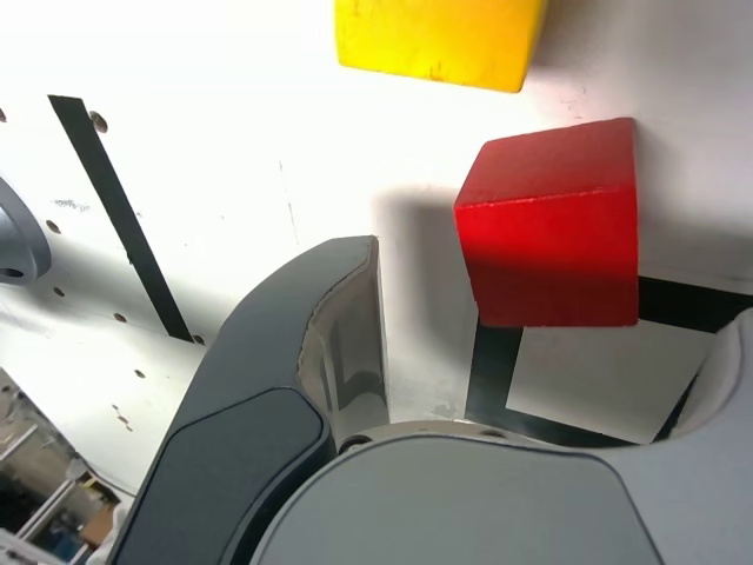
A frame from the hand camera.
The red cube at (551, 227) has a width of 4.0 cm.
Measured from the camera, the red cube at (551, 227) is 10.6 cm away.
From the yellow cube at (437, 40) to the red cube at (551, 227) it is 4.8 cm.
